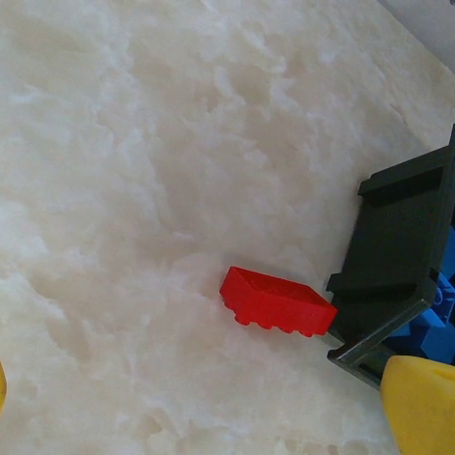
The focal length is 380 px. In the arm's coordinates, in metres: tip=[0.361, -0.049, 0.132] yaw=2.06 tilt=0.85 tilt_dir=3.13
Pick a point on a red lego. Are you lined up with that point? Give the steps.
Red lego: at (270, 301)
Where the gripper would land, going straight down: (80, 354)
Offset right in the picture ≈ 0.093 m
Offset up in the picture ≈ 0.028 m
Picture right, in the arm's axes = (cos(yaw), sin(yaw)) = (cos(2.06), sin(2.06)) = (-0.470, 0.883)
Picture up, in the arm's axes = (-sin(yaw), cos(yaw)) = (-0.883, -0.470)
Move = offset right * picture right + offset up * picture up = 0.093 * (-0.470, 0.883) + 0.028 * (-0.883, -0.470) = (-0.068, 0.069) m
Target = tip + move = (0.361, -0.049) + (-0.068, 0.069) = (0.293, 0.020) m
Length of the move = sqrt((-0.068)^2 + 0.069^2) = 0.097 m
Lined up (within 0.02 m)? 0.097 >= 0.02, so no
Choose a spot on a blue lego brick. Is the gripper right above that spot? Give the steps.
Blue lego brick: at (454, 258)
Where the gripper would land, going straight down: (80, 354)
Offset right in the picture ≈ 0.277 m
Offset up in the picture ≈ 0.070 m
Picture right, in the arm's axes = (cos(yaw), sin(yaw)) = (cos(2.06), sin(2.06)) = (-0.470, 0.883)
Picture up, in the arm's axes = (-sin(yaw), cos(yaw)) = (-0.883, -0.470)
Move = offset right * picture right + offset up * picture up = 0.277 * (-0.470, 0.883) + 0.070 * (-0.883, -0.470) = (-0.192, 0.212) m
Target = tip + move = (0.361, -0.049) + (-0.192, 0.212) = (0.169, 0.163) m
Length of the move = sqrt((-0.192)^2 + 0.212^2) = 0.286 m
Lined up (within 0.02 m)? 0.286 >= 0.02, so no
